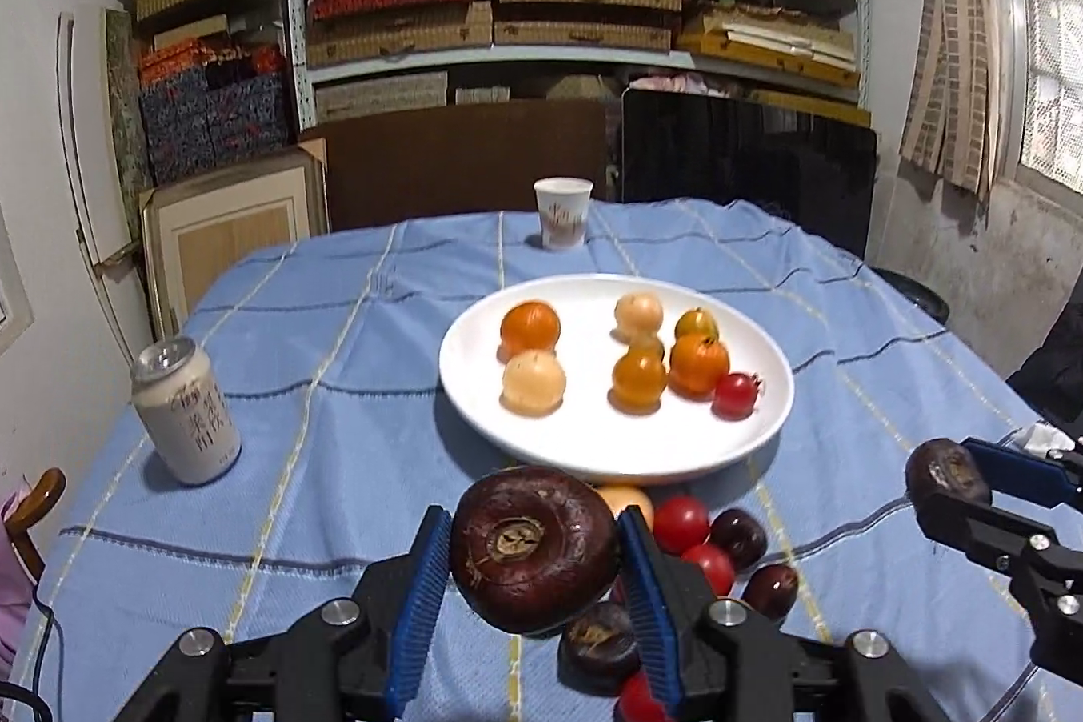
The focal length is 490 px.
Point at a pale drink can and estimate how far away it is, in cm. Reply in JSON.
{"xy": [185, 412], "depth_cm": 25.9}
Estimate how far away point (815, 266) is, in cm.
56.6
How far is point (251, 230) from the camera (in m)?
1.201
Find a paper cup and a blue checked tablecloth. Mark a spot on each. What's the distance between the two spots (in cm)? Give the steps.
Paper cup: at (561, 212), depth ≈ 57.0 cm
Blue checked tablecloth: at (348, 448), depth ≈ 31.6 cm
Difference in the image plane ≈ 30.6 cm
Depth difference = 57.0 − 31.6 = 25.4 cm
Straight-line distance = √(difference in the image plane² + depth difference²) = √(30.6² + 25.4²) = 39.8 cm
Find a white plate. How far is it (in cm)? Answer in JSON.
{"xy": [768, 424], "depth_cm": 28.8}
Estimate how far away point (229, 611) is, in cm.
21.4
